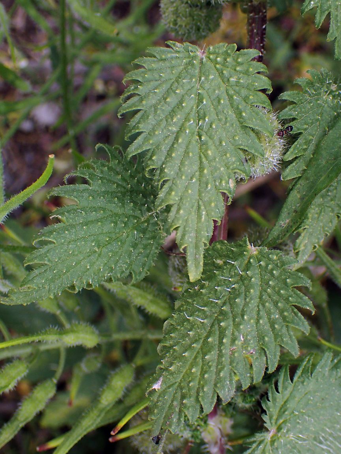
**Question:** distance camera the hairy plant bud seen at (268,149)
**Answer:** 106 mm, roughly.

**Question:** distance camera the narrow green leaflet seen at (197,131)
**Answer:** 101 mm, roughly.

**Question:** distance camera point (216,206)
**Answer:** 98 mm, roughly.

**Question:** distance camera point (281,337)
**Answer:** 103 mm, roughly.

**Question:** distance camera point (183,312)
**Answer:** 105 mm, roughly.

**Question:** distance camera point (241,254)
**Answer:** 108 mm, roughly.

